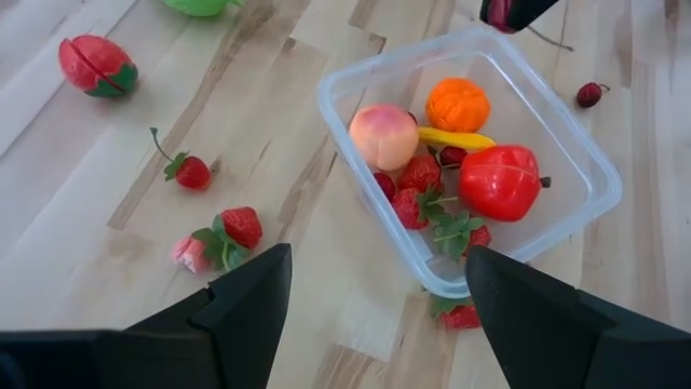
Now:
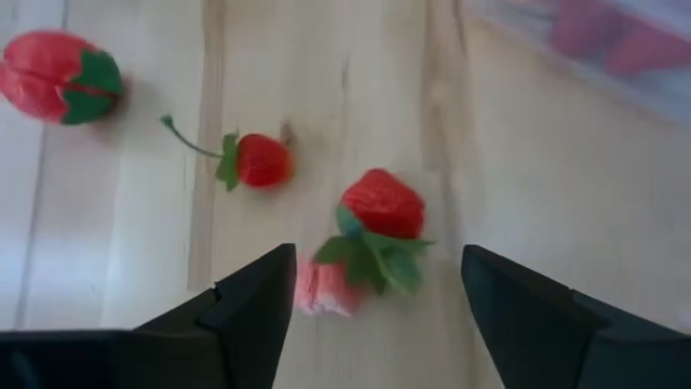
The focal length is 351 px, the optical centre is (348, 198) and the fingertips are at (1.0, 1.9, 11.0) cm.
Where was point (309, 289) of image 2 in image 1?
[181, 248]
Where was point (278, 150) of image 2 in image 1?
[205, 173]
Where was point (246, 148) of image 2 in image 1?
[188, 163]
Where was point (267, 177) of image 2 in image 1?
[191, 184]
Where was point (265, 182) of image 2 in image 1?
[189, 185]
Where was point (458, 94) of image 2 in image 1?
[314, 192]
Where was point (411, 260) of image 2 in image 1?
[240, 258]
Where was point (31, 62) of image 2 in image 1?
[91, 55]
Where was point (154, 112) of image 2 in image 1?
[144, 113]
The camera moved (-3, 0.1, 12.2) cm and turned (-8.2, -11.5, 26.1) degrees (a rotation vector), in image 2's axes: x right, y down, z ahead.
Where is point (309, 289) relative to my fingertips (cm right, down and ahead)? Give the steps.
In image 1: (181, 248)
Lens distortion: small
With the camera's turn undone = (181, 248) rotated by (8.2, 11.5, -26.1) degrees = (285, 245)
Parallax in y = 245 − 289 = -44 px
Pixels from centre = 245 − 198 = 47 px
Depth = (focal length × move down − pixels from centre × move ahead) / parallax = (351 × 0.1 − 47 × 12.2) / (-44) = (35.1 − 573.4) / (-44) = -538.3 / (-44) = 12.2 cm
Right of the camera = (x − centre x) × depth / focal length = (309 − 348) × 12.2 / 351 = -1.4 cm
Down from the camera = (y − centre y) × depth / focal length = (289 − 198) × 12.2 / 351 = 3.2 cm
From the fingertips = (right, down, depth) − fingertips = (-1.4, 3.2, 12.2) − (1.0, 1.9, 11.0) = (-2.4, 1.3, 1.2) cm
Is that point where the fingertips would close? maybe
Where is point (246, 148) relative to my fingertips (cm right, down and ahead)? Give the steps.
In image 1: (188, 163)
Lens distortion: small
With the camera's turn undone = (188, 163) rotated by (8.2, 11.5, -26.1) degrees = (254, 172)
Parallax in y = 172 − 148 = 24 px
Pixels from centre = 172 − 198 = -26 px
Depth = (focal length × move down − pixels from centre × move ahead) / parallax = (351 × 0.1 − (-26) × 12.2) / 24 = (35.1 − (-317.2)) / 24 = 352.3 / 24 = 14.7 cm
Right of the camera = (x − centre x) × depth / focal length = (246 − 348) × 14.7 / 351 = -4.3 cm
Down from the camera = (y − centre y) × depth / focal length = (148 − 198) × 14.7 / 351 = -2.1 cm
From the fingertips = (right, down, depth) − fingertips = (-4.3, -2.1, 14.7) − (1.0, 1.9, 11.0) = (-5.3, -4.0, 3.7) cm
Is that point where the fingertips would close? no
